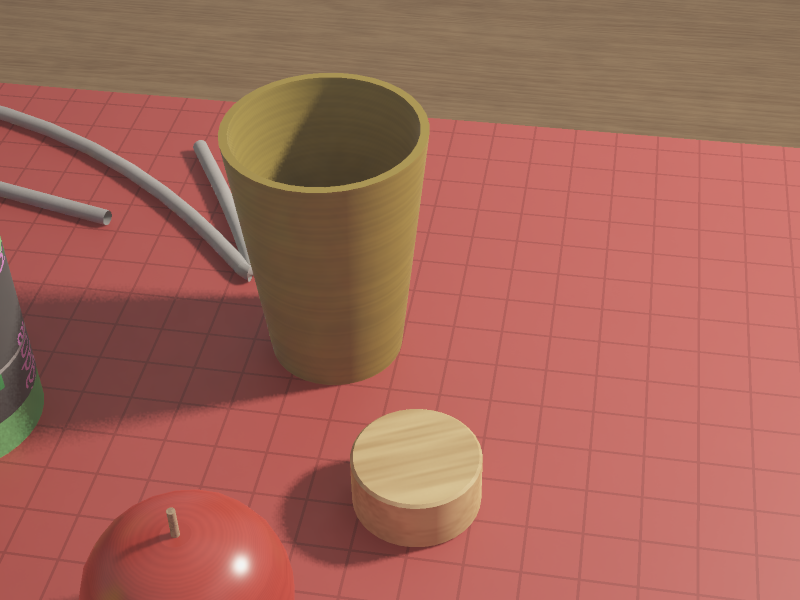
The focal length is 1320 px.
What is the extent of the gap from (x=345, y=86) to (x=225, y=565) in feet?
0.610

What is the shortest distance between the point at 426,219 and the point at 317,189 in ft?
0.490

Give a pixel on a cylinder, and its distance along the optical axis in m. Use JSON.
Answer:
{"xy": [416, 477], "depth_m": 0.429}

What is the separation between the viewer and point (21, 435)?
0.471 m

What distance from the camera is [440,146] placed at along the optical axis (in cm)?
60.5

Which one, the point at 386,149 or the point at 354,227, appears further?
the point at 386,149

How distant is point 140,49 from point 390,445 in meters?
1.959

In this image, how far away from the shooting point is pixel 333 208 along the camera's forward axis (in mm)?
424

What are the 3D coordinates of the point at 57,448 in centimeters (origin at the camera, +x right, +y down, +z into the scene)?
(-12.2, 5.3, 47.0)

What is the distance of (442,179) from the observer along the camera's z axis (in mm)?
586

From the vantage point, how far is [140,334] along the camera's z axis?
0.514 m

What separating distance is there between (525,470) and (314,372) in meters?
0.087

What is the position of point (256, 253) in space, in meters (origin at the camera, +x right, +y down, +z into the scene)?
(-0.049, -0.016, 0.456)

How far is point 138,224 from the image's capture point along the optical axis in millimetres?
565

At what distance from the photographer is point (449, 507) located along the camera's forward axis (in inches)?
16.69

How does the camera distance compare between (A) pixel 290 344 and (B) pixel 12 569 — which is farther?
(A) pixel 290 344

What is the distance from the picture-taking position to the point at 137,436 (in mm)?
473

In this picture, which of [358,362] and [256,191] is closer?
[256,191]
